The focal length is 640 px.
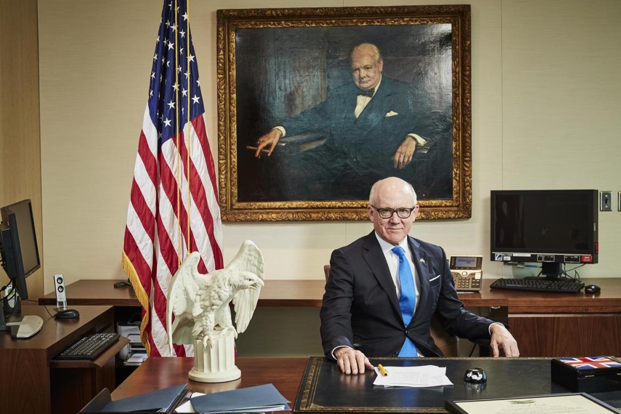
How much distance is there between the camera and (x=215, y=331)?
1990mm

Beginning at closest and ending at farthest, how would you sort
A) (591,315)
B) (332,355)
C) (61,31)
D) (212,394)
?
(212,394), (332,355), (591,315), (61,31)

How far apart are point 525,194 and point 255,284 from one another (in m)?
2.33

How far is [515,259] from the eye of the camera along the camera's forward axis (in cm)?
386

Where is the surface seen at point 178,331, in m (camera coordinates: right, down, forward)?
(-0.42, 0.40, 2.05)

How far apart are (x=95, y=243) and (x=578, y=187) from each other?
3.10m

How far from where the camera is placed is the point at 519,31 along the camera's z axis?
4.02 m

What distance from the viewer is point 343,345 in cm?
221

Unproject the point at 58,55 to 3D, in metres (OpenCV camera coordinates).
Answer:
(-1.62, -0.98, 4.07)

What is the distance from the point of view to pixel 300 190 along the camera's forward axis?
160 inches

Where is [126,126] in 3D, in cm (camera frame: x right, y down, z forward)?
(-119, -52, 408)

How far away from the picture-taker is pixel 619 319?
345cm

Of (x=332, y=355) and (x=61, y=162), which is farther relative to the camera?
(x=61, y=162)

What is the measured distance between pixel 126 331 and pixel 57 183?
1.11 metres

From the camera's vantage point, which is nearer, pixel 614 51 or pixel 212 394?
pixel 212 394

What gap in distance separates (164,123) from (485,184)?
2.03 meters

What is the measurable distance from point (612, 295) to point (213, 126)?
2536mm

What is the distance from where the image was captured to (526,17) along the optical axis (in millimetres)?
4017

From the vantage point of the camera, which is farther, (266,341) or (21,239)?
(266,341)

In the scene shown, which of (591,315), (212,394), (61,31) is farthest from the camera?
(61,31)

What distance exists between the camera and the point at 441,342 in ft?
9.10

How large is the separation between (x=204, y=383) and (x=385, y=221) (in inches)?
43.5

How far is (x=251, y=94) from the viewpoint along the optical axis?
404 cm
